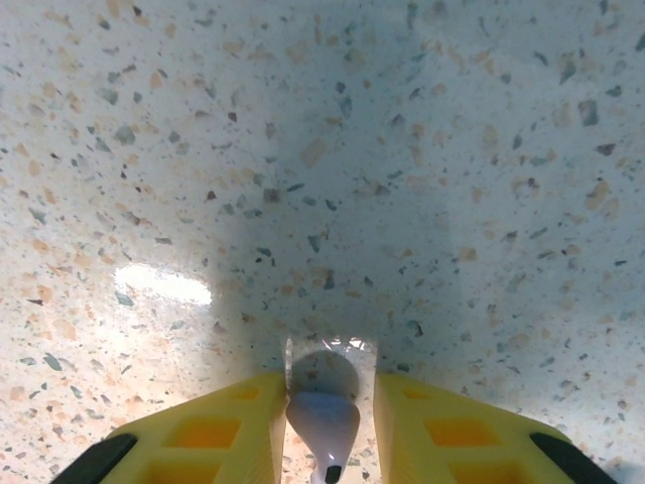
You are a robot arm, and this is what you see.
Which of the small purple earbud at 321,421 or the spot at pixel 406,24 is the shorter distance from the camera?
the spot at pixel 406,24
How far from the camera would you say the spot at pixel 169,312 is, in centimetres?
8.6 cm
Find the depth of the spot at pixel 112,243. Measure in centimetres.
8.1 cm
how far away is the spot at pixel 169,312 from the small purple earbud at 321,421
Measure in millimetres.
41 mm
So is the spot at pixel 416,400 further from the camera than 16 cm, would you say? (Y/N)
N
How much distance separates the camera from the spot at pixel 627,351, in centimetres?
8.6 cm
